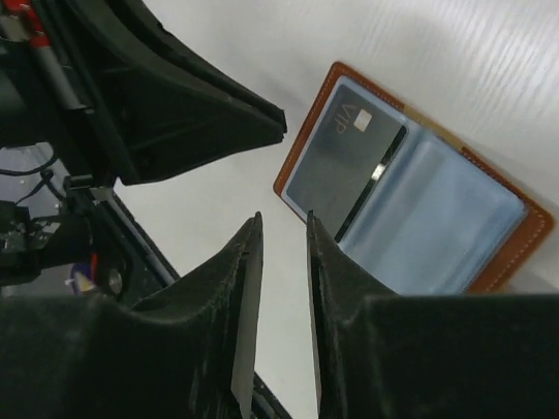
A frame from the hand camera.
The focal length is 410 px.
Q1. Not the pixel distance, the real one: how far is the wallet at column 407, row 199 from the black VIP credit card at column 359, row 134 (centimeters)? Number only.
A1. 4.8

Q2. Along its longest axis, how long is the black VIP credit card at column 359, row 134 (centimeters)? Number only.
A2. 8.5

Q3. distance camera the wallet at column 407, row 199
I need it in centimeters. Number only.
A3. 22.0

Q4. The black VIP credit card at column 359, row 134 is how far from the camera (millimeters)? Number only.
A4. 239

